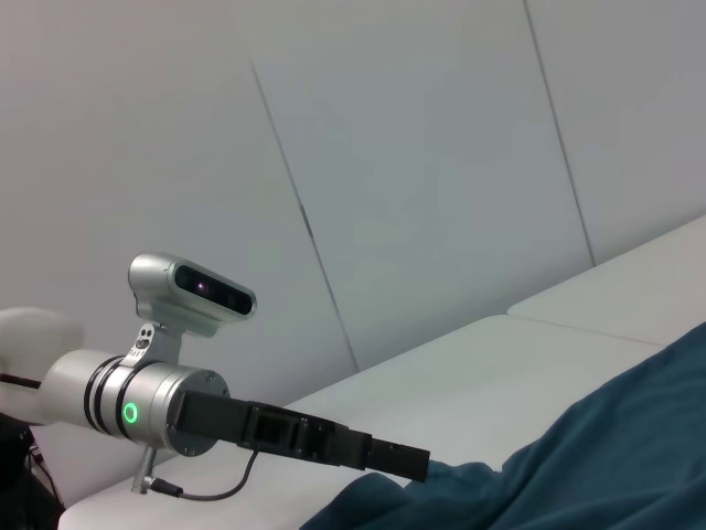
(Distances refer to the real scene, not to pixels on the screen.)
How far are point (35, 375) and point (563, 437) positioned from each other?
411mm

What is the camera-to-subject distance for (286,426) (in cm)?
41.9

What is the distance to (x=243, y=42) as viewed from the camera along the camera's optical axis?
32.60 inches

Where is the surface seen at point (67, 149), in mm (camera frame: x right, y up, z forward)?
(-339, 138, 786)

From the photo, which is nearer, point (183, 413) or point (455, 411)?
point (183, 413)

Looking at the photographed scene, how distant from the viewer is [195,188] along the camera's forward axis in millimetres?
836

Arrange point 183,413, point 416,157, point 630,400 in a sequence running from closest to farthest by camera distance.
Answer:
point 183,413 → point 630,400 → point 416,157

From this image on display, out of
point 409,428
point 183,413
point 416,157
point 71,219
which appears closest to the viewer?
point 183,413

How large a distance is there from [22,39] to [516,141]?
0.634 m

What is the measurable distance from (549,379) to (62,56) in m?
0.643

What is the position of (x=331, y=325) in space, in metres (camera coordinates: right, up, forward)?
(-0.038, -0.078, 0.914)

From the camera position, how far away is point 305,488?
0.616m

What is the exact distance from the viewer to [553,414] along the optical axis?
0.587 m

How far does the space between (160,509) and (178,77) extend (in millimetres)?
492

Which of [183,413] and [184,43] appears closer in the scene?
[183,413]

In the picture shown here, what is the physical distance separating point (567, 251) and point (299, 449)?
2.242ft

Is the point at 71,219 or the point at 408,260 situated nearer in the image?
the point at 71,219

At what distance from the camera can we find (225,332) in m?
0.869

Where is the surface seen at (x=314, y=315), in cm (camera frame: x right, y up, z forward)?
(-6.0, -6.4, 90.5)

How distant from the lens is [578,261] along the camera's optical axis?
0.996 m

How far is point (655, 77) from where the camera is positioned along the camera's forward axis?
987 mm

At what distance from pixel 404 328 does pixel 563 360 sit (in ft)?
0.962

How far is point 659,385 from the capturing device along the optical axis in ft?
1.843
